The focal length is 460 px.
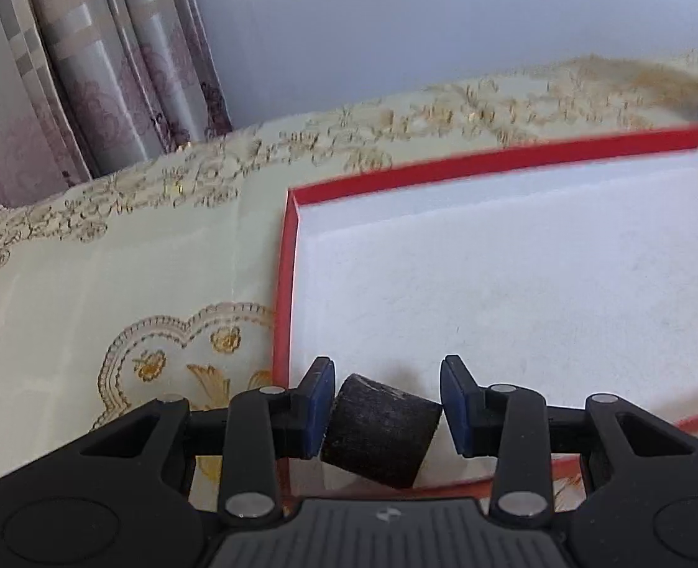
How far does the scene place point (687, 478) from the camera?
0.182 ft

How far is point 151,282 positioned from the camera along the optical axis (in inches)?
11.34

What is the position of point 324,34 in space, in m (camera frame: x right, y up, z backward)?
(-0.064, 0.563, -0.949)

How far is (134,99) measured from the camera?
68.6cm

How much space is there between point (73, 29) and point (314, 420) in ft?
2.451

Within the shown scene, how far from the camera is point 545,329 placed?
0.206 metres

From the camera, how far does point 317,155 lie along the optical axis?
360mm

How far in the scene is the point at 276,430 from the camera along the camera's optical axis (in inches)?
3.80

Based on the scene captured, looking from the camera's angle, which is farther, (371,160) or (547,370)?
(371,160)

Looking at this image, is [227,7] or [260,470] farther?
[227,7]

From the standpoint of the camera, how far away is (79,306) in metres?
0.285

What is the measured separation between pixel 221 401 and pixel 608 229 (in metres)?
0.232

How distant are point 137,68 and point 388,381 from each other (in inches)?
30.55

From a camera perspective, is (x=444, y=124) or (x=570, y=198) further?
(x=444, y=124)

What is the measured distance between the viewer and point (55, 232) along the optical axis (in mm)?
367

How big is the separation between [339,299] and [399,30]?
875mm

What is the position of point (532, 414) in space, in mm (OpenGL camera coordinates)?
(37, -27, -87)

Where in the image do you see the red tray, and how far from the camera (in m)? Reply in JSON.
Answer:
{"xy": [283, 291], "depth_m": 0.216}
